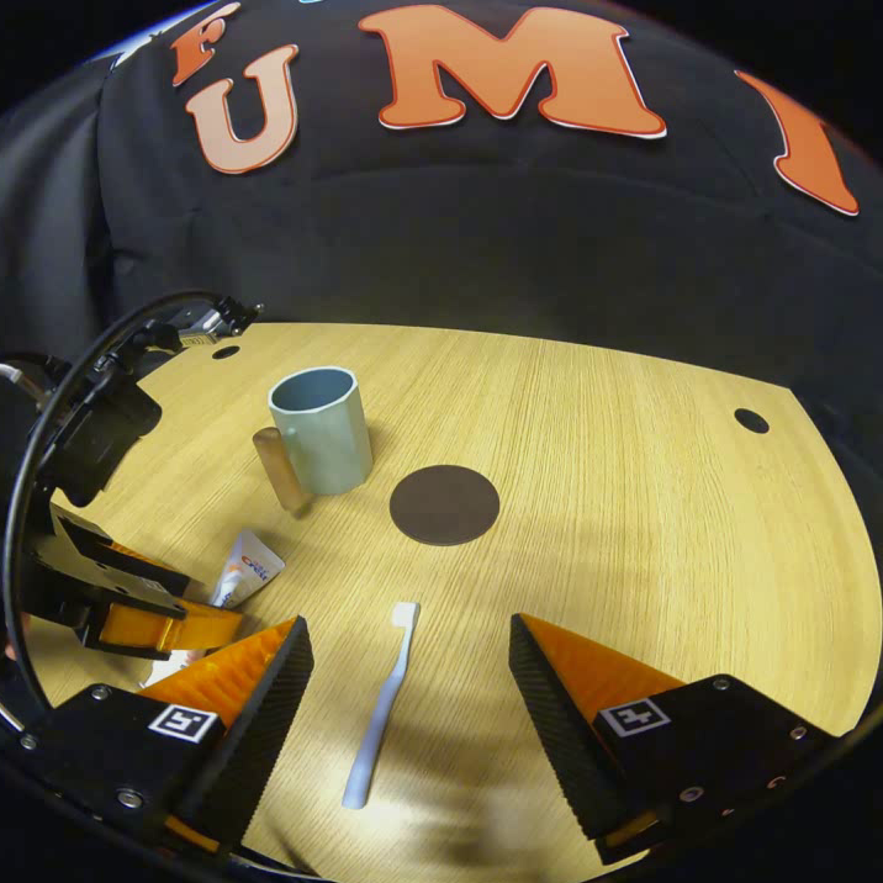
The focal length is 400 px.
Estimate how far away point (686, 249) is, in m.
0.321
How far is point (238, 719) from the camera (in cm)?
7.1
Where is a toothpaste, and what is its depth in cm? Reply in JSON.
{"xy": [246, 570], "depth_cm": 24.6}
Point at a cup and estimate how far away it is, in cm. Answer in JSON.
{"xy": [318, 431], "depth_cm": 27.4}
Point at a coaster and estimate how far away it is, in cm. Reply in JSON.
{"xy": [445, 503], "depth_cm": 29.8}
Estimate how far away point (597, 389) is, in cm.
41.1
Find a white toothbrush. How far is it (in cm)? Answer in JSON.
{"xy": [381, 703], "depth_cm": 17.9}
